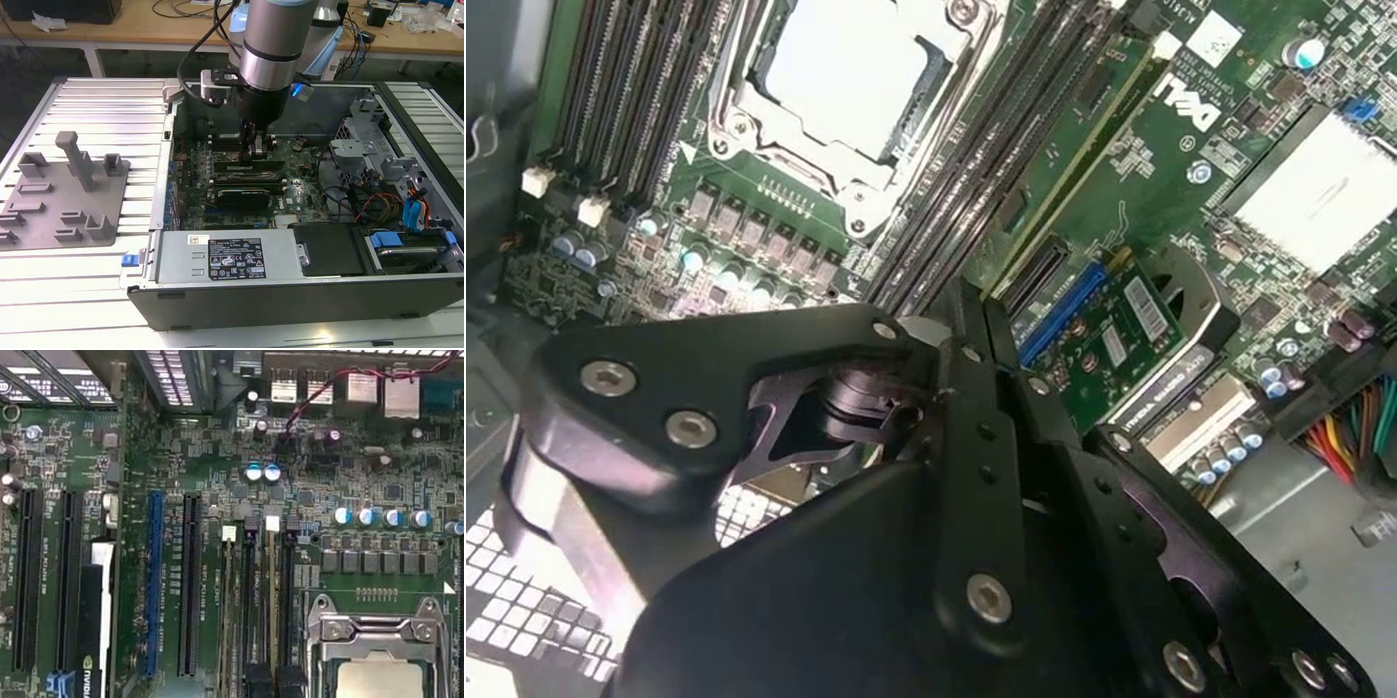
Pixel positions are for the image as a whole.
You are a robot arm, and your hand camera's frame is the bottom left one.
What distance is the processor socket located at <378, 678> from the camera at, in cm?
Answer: 22.5
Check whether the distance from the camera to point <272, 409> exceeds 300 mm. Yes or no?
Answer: no
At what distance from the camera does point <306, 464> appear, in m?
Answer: 0.235
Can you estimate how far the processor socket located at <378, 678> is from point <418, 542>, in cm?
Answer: 7.2
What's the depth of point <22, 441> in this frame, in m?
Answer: 0.235
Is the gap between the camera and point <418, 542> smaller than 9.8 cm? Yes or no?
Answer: no
